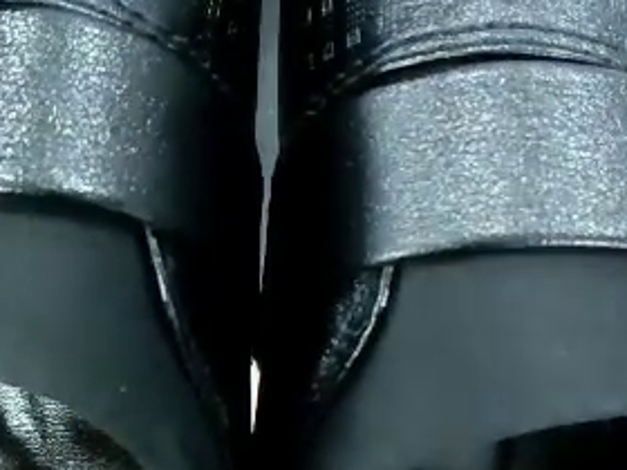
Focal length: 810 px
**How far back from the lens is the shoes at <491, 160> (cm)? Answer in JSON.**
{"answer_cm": 10.2}

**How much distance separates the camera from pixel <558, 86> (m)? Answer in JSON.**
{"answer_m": 0.102}

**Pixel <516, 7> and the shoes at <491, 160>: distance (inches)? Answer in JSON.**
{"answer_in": 0.9}

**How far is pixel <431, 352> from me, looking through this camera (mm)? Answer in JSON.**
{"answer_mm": 99}

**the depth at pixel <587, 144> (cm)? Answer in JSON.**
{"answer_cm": 10.1}

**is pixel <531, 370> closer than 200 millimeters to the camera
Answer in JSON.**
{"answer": true}

